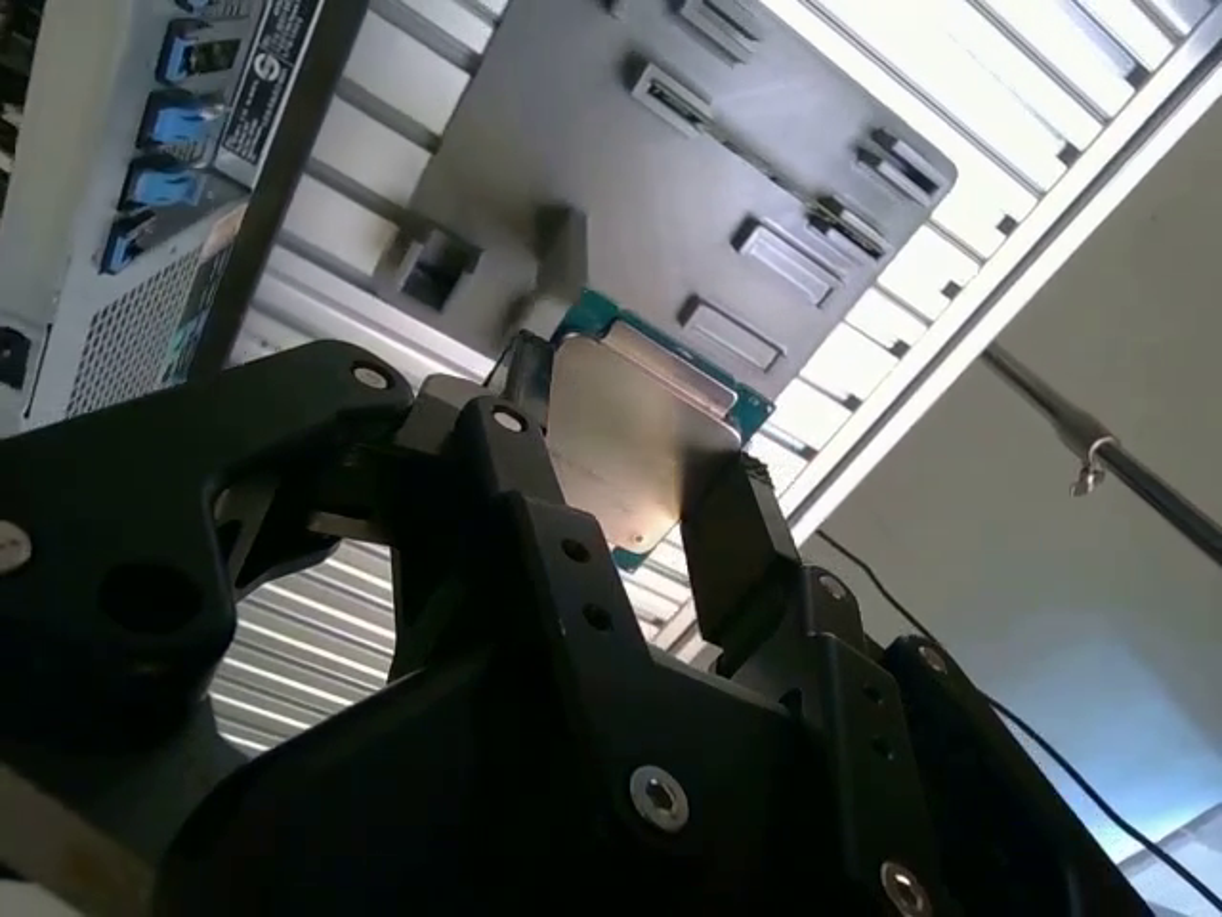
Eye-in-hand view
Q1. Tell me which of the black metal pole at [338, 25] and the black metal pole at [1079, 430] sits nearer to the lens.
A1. the black metal pole at [338, 25]

